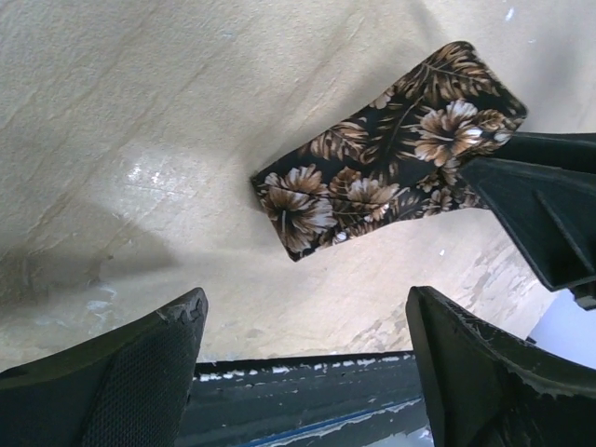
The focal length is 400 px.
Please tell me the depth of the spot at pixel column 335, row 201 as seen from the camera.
roughly 143 millimetres
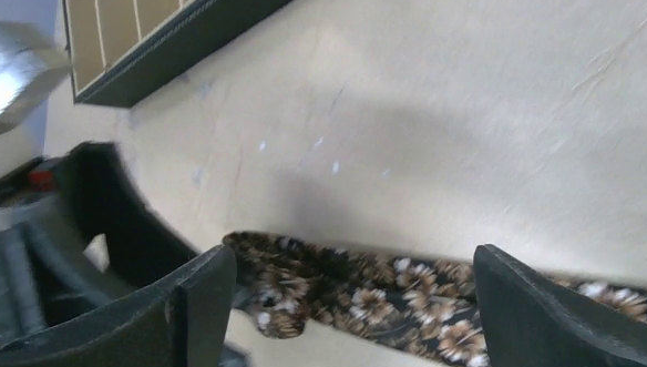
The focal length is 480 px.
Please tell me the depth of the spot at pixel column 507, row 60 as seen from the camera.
roughly 227 millimetres
